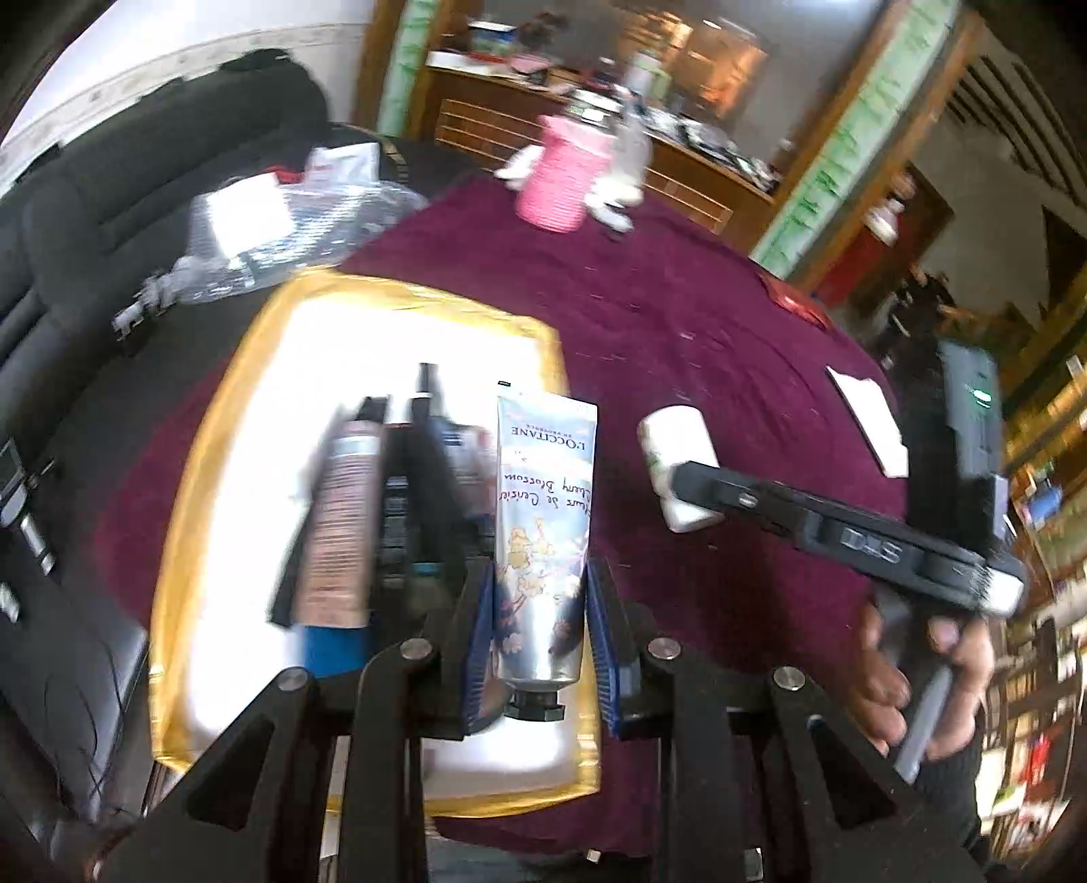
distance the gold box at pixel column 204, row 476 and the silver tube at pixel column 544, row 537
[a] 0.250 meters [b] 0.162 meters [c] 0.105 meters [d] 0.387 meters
[b] 0.162 meters
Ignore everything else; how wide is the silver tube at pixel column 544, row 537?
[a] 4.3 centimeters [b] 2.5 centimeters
[b] 2.5 centimeters
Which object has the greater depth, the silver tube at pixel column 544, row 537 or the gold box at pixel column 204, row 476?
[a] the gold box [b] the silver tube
[a] the gold box
